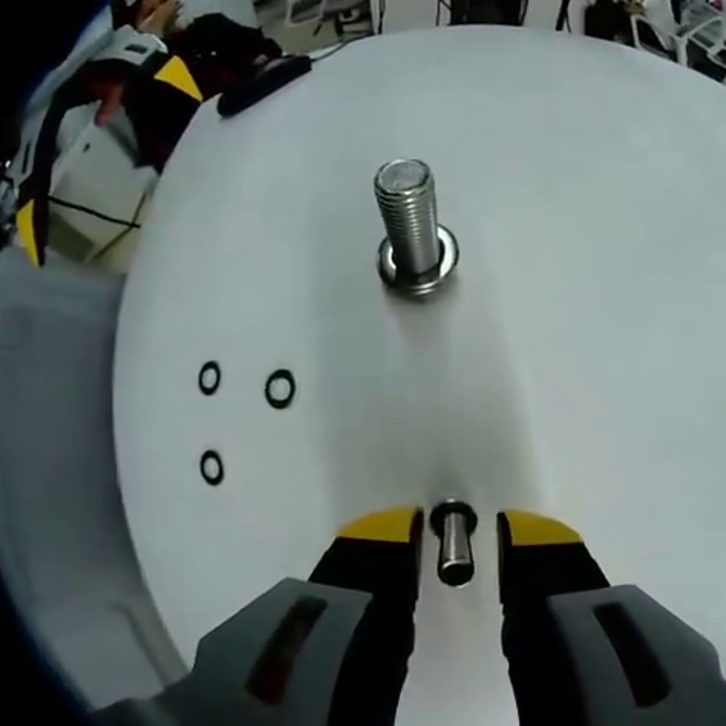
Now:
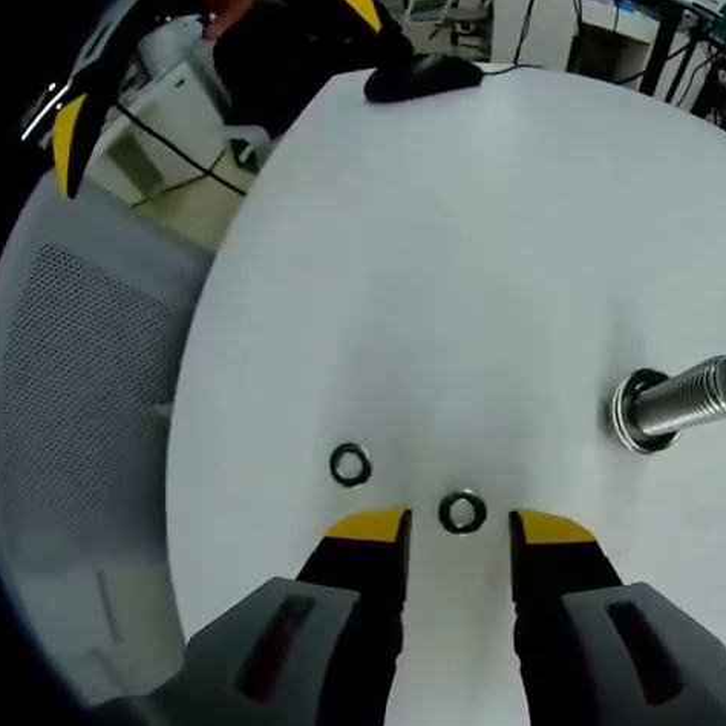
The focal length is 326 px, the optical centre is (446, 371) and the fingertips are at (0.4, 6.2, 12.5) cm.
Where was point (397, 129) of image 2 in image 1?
[249, 133]
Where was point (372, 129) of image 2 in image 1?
[230, 141]
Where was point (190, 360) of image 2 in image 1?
[123, 385]
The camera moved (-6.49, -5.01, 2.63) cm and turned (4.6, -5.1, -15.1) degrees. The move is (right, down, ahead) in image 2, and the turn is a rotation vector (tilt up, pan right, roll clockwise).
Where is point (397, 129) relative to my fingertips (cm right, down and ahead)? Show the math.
Same point in image 1: (249, 133)
Lens distortion: too large to triangulate
Estimated depth ≈ 19.4 cm
Right of the camera ≈ -3.7 cm
Down from the camera ≈ -18.3 cm
From the fingertips = (right, down, depth) - fingertips = (-3.7, -18.3, 19.4) - (0.4, 6.2, 12.5) = (-4.1, -24.5, 6.9) cm
Would the fingertips close on that exact spot? no
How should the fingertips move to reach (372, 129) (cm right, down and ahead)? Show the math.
Same point in image 1: (230, 141)
Lens distortion: too large to triangulate
Estimated depth ≈ 19.6 cm
Right of the camera ≈ -5.7 cm
Down from the camera ≈ -18.7 cm
From the fingertips = (right, down, depth) - fingertips = (-5.7, -18.7, 19.6) - (0.4, 6.2, 12.5) = (-6.1, -24.9, 7.1) cm
Would the fingertips close on that exact spot? no
